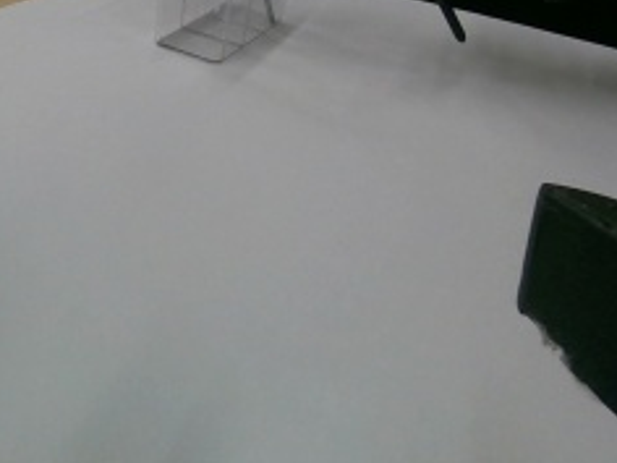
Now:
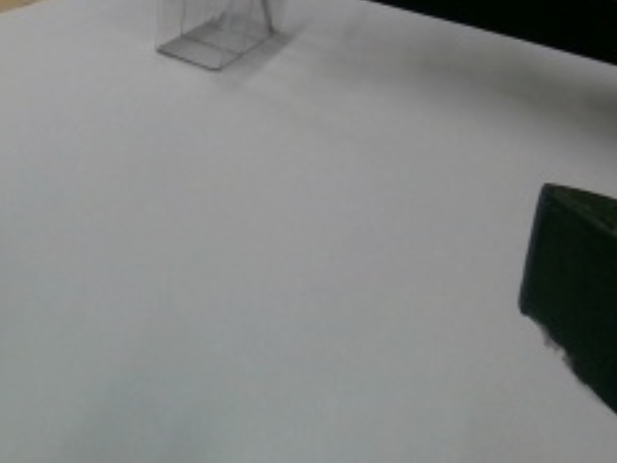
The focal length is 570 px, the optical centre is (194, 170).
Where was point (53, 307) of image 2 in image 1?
[54, 305]
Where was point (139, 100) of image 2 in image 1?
[140, 94]
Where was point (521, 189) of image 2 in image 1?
[523, 184]
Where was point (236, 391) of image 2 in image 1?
[238, 387]
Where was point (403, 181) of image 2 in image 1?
[407, 173]
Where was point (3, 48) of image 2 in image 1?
[3, 43]
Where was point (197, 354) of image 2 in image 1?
[199, 351]
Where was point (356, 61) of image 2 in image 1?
[359, 51]
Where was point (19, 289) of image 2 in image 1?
[20, 287]
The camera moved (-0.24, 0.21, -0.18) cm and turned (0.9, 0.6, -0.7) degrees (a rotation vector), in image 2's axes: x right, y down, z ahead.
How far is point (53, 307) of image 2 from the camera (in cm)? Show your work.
Match in image 1: (54, 305)
Lens distortion: small
With the camera's turn undone = (54, 305) rotated by (-0.9, -0.6, 0.7) degrees = (45, 313)
Parallax in x = 45 - 53 = -8 px, too small to triangulate
Depth ≈ 23.0 cm
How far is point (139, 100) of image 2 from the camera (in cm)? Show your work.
Match in image 1: (140, 94)
Lens distortion: small
With the camera's turn undone = (140, 94) rotated by (-0.9, -0.6, 0.7) degrees = (135, 102)
Parallax in x = 135 - 139 = -4 px, too small to triangulate
Depth ≈ 38.4 cm
